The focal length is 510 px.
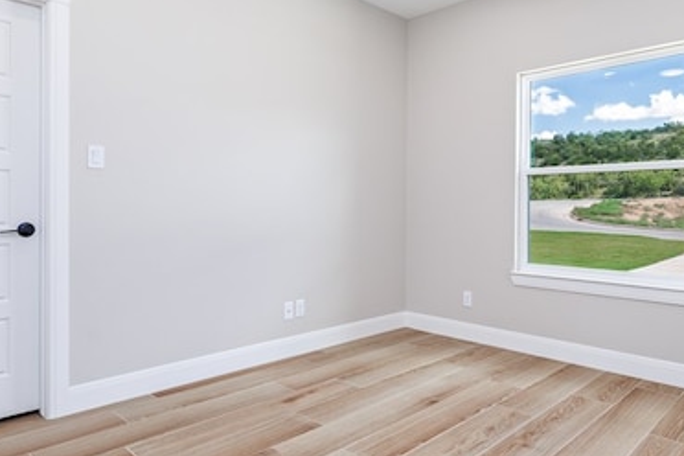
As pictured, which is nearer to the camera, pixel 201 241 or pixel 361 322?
pixel 201 241

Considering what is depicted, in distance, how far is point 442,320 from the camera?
4274 millimetres

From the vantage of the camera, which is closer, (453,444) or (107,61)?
(453,444)

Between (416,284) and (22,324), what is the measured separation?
9.32ft

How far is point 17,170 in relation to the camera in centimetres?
272

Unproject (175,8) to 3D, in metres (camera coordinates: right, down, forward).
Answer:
(-0.97, -1.31, 3.10)

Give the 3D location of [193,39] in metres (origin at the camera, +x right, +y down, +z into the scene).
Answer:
(-0.88, -1.16, 3.18)

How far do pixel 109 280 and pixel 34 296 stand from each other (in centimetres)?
34

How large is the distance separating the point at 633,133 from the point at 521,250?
1.17m

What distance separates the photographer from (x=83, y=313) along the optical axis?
113 inches

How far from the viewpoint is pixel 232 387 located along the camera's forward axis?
3161 millimetres

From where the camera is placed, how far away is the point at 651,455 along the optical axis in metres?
2.12

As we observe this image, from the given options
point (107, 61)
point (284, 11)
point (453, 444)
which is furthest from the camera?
point (284, 11)

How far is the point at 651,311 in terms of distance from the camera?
3.00m

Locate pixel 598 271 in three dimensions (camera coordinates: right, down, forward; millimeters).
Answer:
(1805, 300, 3379)

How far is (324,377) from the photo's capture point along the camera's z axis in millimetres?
3274

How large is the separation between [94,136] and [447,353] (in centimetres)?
268

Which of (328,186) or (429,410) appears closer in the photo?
(429,410)

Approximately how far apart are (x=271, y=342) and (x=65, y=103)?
1.92 meters

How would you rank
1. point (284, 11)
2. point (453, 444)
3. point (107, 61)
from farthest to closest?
1. point (284, 11)
2. point (107, 61)
3. point (453, 444)

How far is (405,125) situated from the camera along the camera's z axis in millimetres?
4506

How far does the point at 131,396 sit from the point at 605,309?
9.68 feet

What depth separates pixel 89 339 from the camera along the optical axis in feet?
9.48
